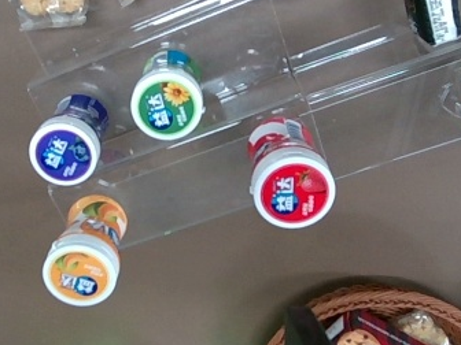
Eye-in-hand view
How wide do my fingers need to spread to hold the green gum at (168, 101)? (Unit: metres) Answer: Approx. 0.053 m
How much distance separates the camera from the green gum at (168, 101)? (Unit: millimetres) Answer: Approx. 405 mm
